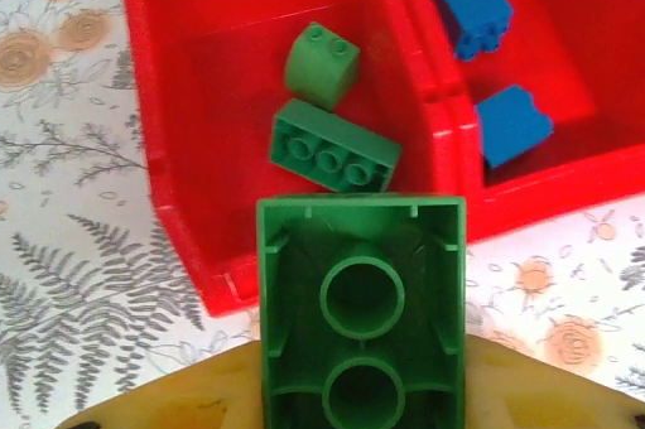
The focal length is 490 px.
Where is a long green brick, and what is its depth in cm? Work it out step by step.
Pixel: (331, 152)
Edges: (274, 126), (391, 178)
Size in the image = sqrt((391 - 274)**2 + (178 - 126)**2) = 128 px
Actual size ~ 6.5 cm
Depth = focal length * actual size / size in the image = 490 * 6.5 / 128 = 24.9 cm
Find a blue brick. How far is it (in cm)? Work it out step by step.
Pixel: (513, 124)
Edges: (494, 95), (524, 151)
Size in the image = sqrt((524 - 494)**2 + (151 - 95)**2) = 64 px
Actual size ~ 3.3 cm
Depth = focal length * actual size / size in the image = 490 * 3.3 / 64 = 25.3 cm
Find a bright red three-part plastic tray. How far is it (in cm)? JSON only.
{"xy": [622, 48], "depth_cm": 25.0}
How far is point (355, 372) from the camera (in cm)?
8.2
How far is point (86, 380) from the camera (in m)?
0.24
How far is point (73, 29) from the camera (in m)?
0.30
